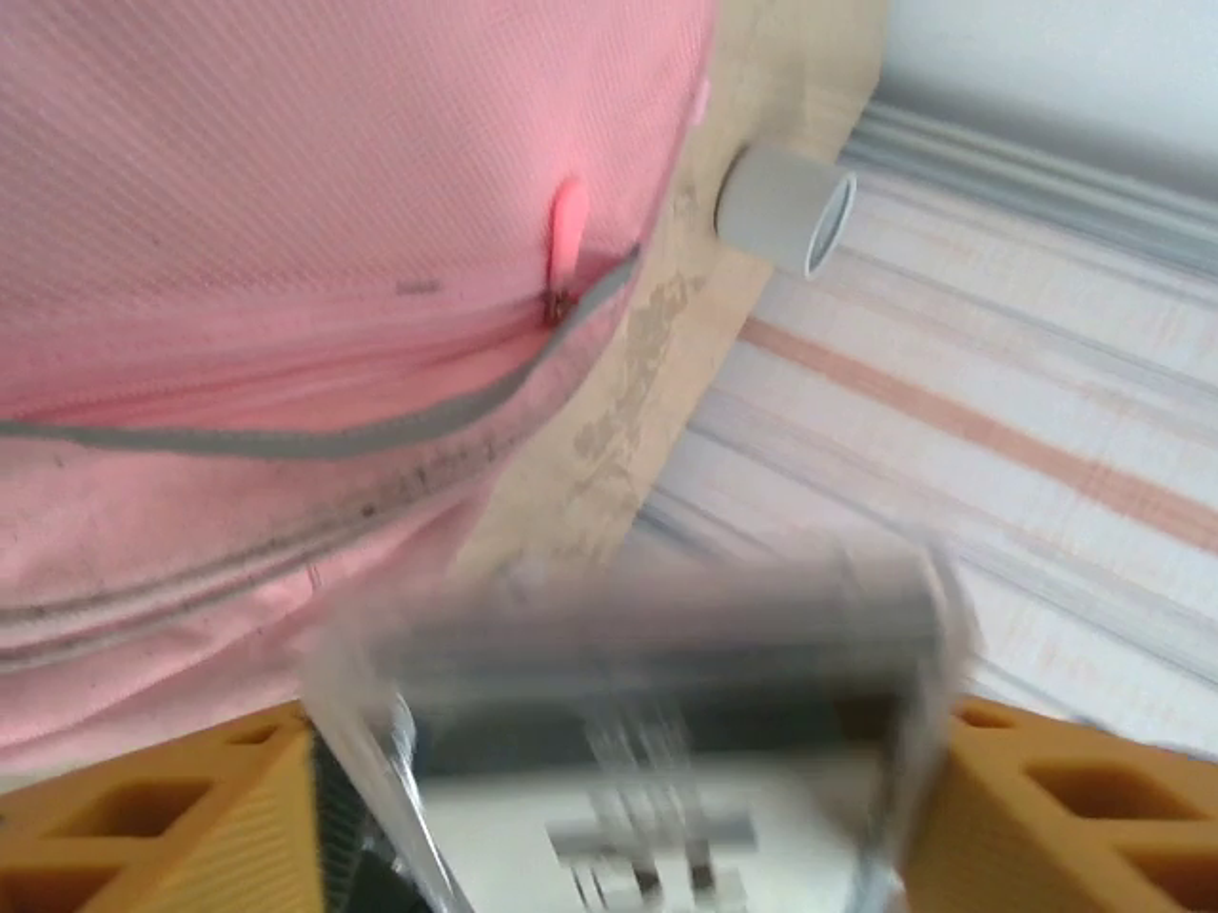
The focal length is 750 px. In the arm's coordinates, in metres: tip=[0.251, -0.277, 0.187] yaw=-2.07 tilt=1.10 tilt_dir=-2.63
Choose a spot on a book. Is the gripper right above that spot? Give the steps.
Book: at (648, 759)
Spot straight below the gripper: (617, 732)
Gap right in the image ≈ -0.006 m, ignoring height (the point only appears right of the landing spot because of the viewpoint)
Gap up in the image ≈ 0.023 m, ignoring height (the point only appears below the landing spot because of the viewpoint)
Image right, in the arm's axes = (cos(yaw), sin(yaw)) = (cos(-2.07), sin(-2.07)) = (-0.479, -0.878)
Image up, in the arm's axes = (-sin(yaw), cos(yaw)) = (0.878, -0.479)
Move = gap right × image right + gap up × image up = -0.006 × (-0.479, -0.878) + 0.023 × (0.878, -0.479) = (0.023, -0.006) m
New position = tip + move = (0.251, -0.277) + (0.023, -0.006) = (0.274, -0.283) m
Distance to move = √(0.023² + (-0.006)²) = 0.024 m
Lined up (within 0.02 m)? 0.024 ≥ 0.02, so no
